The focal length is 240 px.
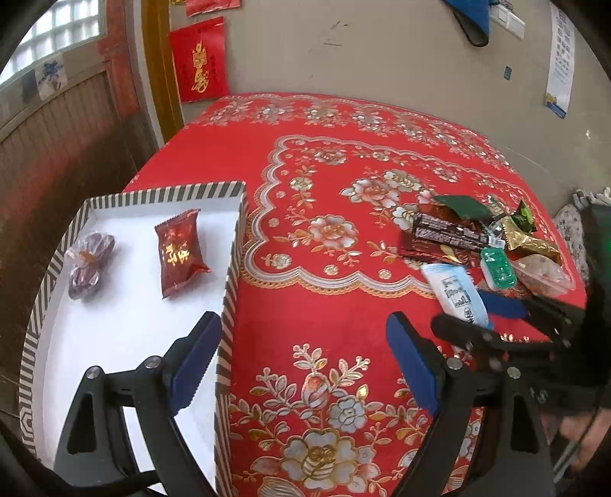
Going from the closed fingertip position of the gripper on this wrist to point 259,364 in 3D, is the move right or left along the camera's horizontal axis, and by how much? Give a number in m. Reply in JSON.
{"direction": "left", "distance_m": 0.030}

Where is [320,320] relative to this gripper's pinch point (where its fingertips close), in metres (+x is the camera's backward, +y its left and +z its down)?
(-0.045, -0.014, 0.017)

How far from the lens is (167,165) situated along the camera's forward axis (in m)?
0.300

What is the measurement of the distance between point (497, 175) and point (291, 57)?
1.914ft

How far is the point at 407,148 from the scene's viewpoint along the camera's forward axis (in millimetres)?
368

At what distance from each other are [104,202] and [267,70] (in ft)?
1.780

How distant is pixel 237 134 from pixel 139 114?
39.8 centimetres

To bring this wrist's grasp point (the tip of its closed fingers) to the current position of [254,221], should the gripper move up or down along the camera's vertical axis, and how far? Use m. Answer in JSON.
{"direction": "up", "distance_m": 0.066}

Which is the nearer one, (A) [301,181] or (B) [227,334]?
(B) [227,334]

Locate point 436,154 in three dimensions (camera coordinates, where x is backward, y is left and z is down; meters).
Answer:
(-0.369, -0.256, -0.187)

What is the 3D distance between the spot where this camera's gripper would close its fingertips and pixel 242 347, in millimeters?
62

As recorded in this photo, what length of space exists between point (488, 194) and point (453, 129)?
0.320m

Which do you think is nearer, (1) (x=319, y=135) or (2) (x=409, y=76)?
(1) (x=319, y=135)

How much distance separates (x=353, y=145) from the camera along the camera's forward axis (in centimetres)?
35.0

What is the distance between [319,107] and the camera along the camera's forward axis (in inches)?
18.33

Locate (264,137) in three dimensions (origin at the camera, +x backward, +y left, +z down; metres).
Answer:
(-0.350, 0.062, -0.188)

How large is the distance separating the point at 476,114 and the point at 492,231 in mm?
572

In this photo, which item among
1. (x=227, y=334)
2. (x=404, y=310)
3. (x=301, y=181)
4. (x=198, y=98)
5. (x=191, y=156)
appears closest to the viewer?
(x=227, y=334)

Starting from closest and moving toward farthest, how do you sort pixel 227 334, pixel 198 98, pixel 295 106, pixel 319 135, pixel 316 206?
pixel 227 334 < pixel 316 206 < pixel 319 135 < pixel 295 106 < pixel 198 98

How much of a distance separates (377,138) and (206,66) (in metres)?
0.520

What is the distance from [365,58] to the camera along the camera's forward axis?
449 mm

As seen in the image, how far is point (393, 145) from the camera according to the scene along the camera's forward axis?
367 millimetres

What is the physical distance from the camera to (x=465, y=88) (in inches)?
17.41

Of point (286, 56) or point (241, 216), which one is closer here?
point (241, 216)

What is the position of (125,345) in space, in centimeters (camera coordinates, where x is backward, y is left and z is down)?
(-14.2, 14.7, 7.8)

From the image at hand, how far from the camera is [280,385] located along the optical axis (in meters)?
0.143

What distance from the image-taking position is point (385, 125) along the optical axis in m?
0.428
